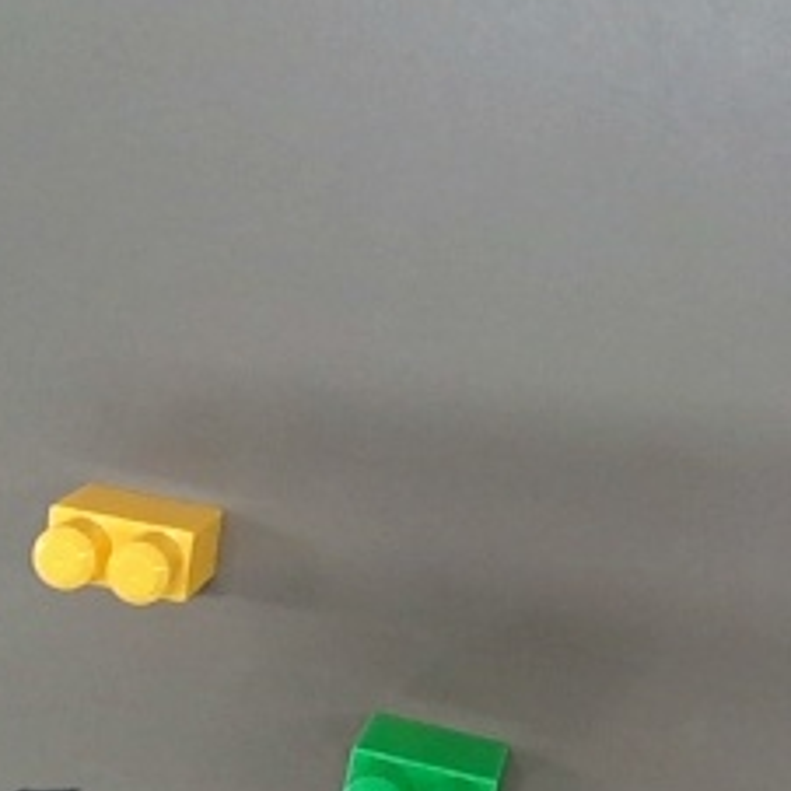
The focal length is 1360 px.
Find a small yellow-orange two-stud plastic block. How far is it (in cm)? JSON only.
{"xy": [127, 544], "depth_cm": 55.0}
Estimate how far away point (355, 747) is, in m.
0.569
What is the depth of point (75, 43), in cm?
57.6
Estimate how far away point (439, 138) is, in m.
0.571
